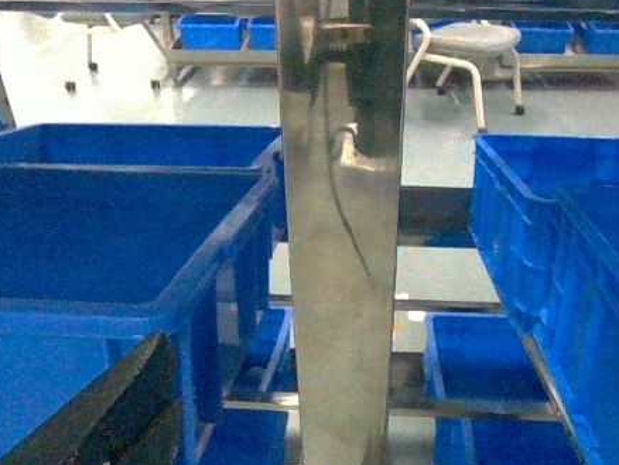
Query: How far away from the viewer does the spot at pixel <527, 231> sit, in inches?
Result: The distance between the lens and the spot at pixel <527, 231> is 23.6 in.
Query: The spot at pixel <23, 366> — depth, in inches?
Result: Along the camera's viewing axis, the spot at pixel <23, 366> is 14.0 in out.
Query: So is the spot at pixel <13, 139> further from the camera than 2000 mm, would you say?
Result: nope
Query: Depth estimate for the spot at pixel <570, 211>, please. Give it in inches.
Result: From the viewpoint of this photo, the spot at pixel <570, 211> is 19.7 in away.
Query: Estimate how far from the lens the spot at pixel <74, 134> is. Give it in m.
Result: From the lens, the spot at pixel <74, 134> is about 1.040 m away.
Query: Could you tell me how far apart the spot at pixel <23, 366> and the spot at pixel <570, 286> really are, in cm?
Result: The distance separating the spot at pixel <23, 366> and the spot at pixel <570, 286> is roughly 42.5 cm.
